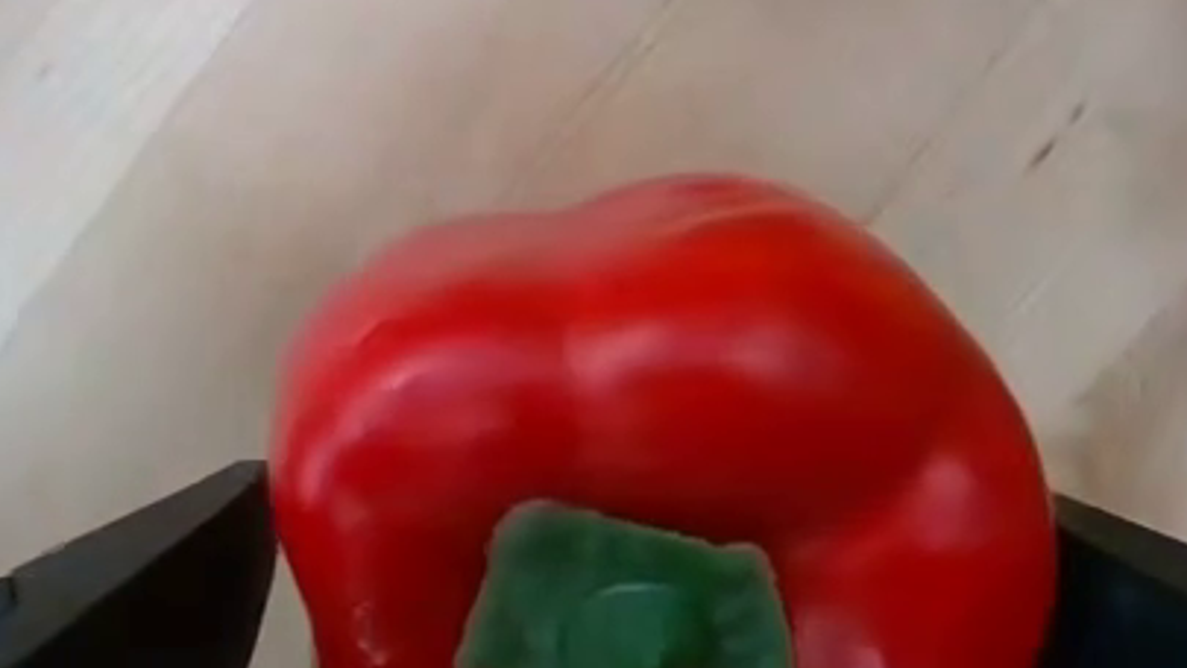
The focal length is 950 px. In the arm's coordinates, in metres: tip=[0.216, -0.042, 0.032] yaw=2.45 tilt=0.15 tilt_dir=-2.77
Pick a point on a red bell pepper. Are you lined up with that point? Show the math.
Red bell pepper: pixel (663, 479)
Where the gripper would land: (583, 506)
Error right in the picture ≈ 0.003 m
Error up in the picture ≈ 0.012 m
Picture right, in the arm's axes = (cos(yaw), sin(yaw)) = (cos(2.45), sin(2.45)) = (-0.770, 0.638)
Picture up, in the arm's axes = (-sin(yaw), cos(yaw)) = (-0.638, -0.770)
Move = error right × picture right + error up × picture up = 0.003 × (-0.770, 0.638) + 0.012 × (-0.638, -0.770) = (-0.010, -0.007) m
Target = tip + move = (0.216, -0.042) + (-0.010, -0.007) = (0.206, -0.049) m
Distance to move = √((-0.010)² + (-0.007)²) = 0.012 m
Lined up (within 0.02 m)? 0.012 < 0.02, so yes
